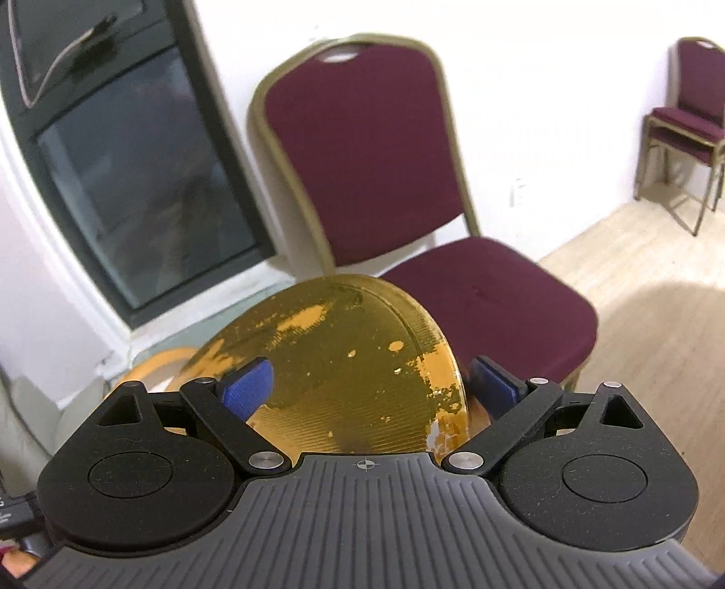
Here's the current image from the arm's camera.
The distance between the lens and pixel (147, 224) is 0.675 m.
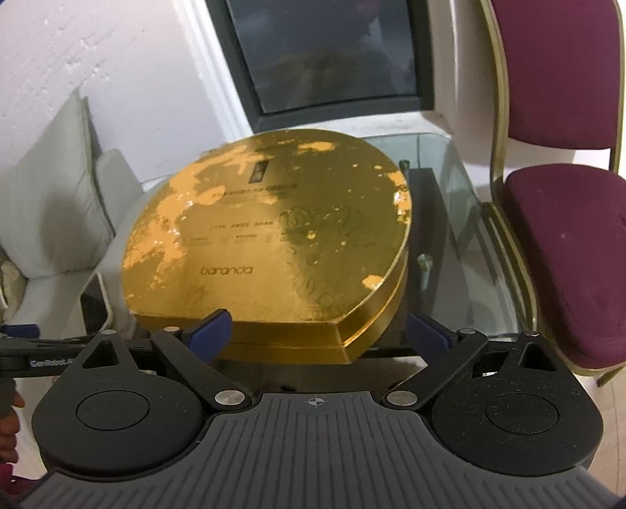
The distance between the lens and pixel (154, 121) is 0.590 m.
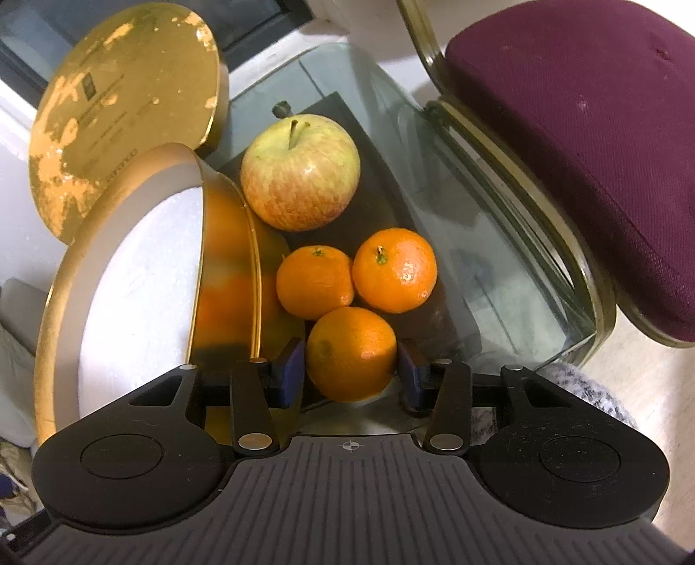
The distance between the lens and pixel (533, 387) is 0.078 m.
